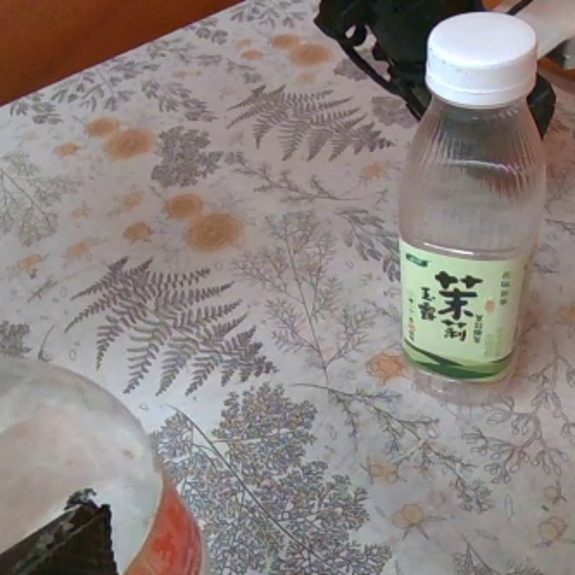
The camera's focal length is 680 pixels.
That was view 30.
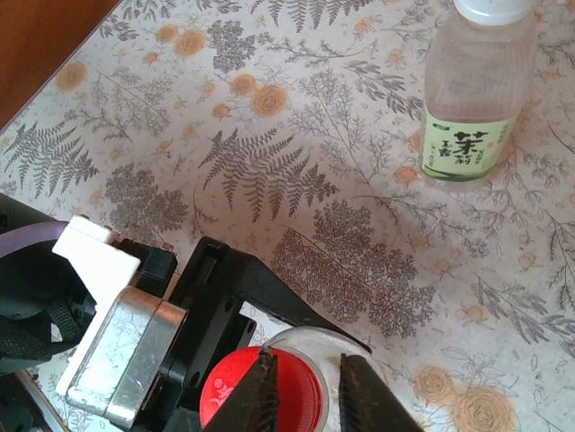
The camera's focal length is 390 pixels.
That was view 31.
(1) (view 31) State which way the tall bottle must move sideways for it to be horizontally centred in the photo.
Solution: Left.
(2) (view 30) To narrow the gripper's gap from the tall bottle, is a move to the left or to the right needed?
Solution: Right.
